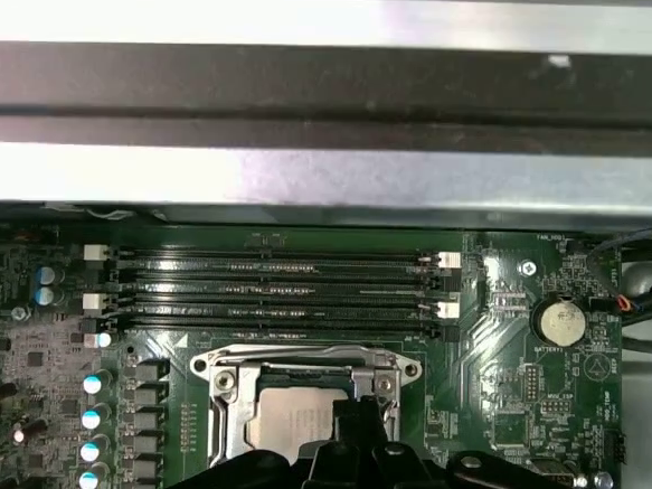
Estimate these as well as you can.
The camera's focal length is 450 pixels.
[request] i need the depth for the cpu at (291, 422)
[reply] 18.9 centimetres
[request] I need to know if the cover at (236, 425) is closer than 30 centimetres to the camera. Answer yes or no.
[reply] yes
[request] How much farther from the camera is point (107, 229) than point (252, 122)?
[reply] 14.9 centimetres
